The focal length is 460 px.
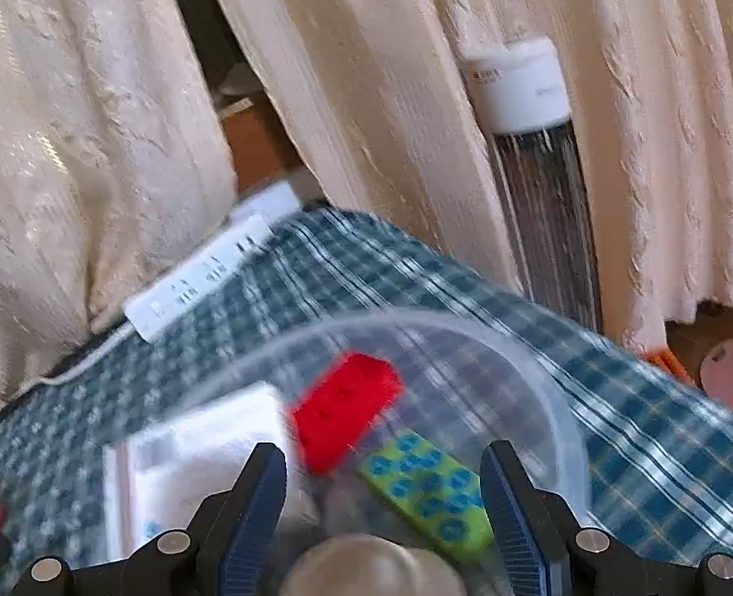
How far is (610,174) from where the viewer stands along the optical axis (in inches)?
27.23

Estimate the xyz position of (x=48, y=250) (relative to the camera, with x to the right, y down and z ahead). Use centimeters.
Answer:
(-36.2, -6.1, 43.4)

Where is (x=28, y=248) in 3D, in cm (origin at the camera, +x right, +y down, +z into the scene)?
(-37.8, -6.2, 41.4)

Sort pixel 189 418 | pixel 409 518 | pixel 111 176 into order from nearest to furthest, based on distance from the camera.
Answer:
pixel 409 518 → pixel 189 418 → pixel 111 176

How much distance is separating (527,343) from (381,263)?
0.552ft

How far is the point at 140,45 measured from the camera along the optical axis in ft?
1.18

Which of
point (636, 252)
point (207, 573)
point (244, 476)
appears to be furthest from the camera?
point (636, 252)

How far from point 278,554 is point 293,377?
0.365 ft

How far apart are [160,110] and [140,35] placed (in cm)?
8.4

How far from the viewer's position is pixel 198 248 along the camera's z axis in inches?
18.98

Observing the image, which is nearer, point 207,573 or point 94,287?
point 207,573

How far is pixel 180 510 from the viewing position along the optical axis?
6.79 inches

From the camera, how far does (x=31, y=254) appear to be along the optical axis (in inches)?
16.45

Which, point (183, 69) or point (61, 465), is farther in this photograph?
point (183, 69)

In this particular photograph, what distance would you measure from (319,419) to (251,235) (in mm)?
338

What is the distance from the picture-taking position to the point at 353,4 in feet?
1.36

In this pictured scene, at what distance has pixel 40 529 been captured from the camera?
0.843 feet

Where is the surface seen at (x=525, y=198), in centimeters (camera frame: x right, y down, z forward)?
(20.1, -13.0, 55.8)

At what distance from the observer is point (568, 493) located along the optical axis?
0.12m

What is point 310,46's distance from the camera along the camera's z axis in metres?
0.50

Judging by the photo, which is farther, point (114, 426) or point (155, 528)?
point (114, 426)

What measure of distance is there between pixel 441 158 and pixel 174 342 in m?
0.34

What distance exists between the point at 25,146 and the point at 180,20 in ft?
0.73
